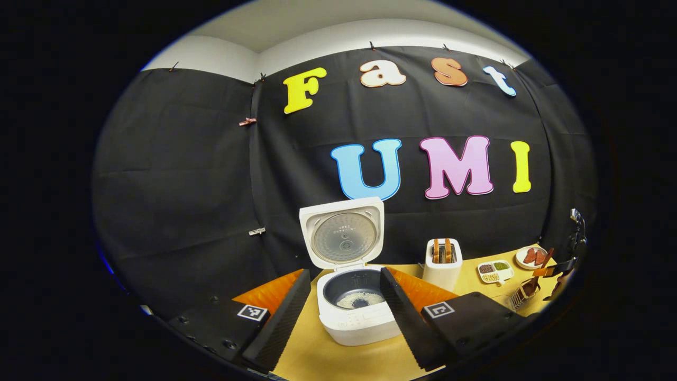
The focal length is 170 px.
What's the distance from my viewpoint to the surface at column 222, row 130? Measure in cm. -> 72.8 centimeters.
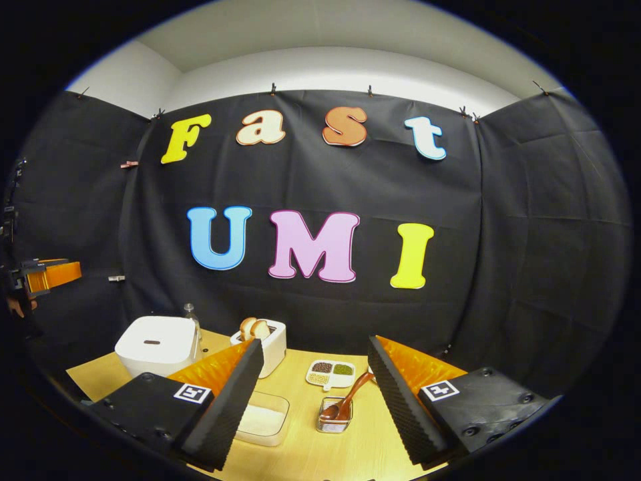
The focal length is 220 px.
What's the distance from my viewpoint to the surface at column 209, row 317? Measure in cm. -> 90.8 centimeters.
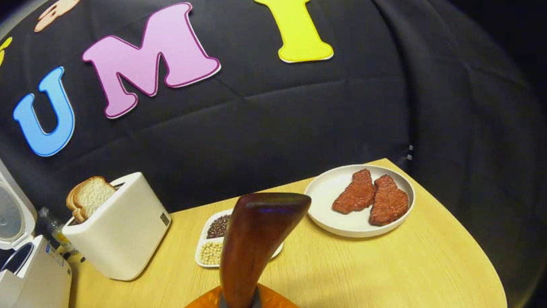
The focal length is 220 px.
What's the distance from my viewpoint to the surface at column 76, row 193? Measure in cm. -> 25.6 centimeters.
